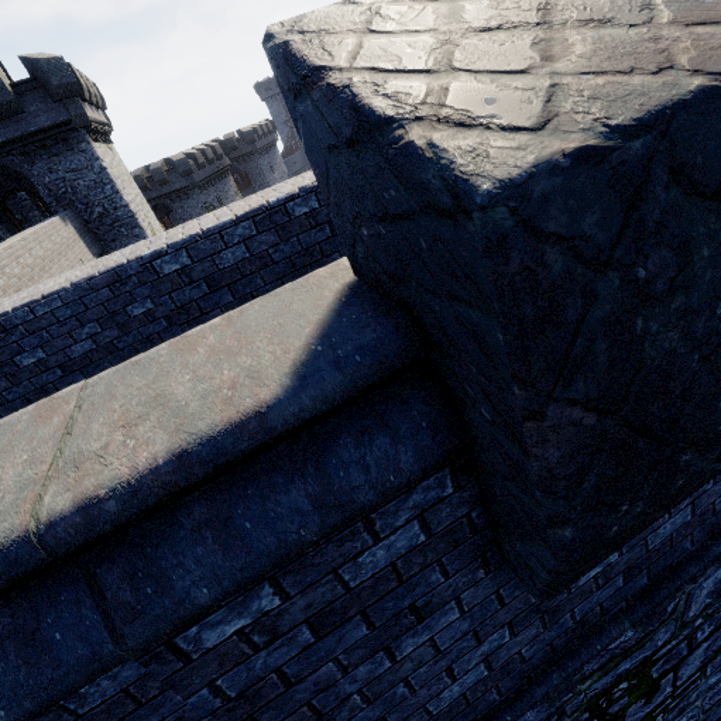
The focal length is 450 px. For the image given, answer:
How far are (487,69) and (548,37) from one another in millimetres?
237

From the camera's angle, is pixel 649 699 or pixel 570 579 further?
pixel 649 699

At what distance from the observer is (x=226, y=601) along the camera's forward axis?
1.65 metres

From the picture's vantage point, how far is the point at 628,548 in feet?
8.39

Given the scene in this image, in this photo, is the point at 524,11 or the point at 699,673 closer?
the point at 524,11

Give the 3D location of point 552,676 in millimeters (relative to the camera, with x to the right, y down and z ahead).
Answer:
(1146, 1859, 2733)

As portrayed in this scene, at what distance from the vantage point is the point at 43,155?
24320 mm

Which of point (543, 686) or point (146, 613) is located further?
point (543, 686)

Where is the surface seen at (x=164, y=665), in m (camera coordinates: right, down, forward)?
(-0.66, 1.03, 1.67)

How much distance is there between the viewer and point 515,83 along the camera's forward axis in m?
1.03

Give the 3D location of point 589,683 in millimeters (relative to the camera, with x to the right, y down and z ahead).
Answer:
(2149, 2999, 4292)

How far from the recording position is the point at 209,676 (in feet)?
5.79

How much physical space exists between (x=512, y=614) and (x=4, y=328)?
16.6ft

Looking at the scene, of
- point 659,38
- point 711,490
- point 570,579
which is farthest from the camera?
point 711,490

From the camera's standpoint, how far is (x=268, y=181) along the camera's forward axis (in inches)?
2658

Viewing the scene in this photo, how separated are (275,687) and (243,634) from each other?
0.37 m

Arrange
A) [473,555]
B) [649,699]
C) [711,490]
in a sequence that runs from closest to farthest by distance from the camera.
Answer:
[473,555], [711,490], [649,699]

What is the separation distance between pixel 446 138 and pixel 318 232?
448 centimetres

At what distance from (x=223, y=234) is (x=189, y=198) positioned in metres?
51.0

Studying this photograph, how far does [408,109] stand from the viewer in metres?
1.04

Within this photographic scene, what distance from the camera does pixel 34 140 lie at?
930 inches

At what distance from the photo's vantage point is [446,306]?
1.20m

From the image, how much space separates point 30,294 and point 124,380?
3930 mm
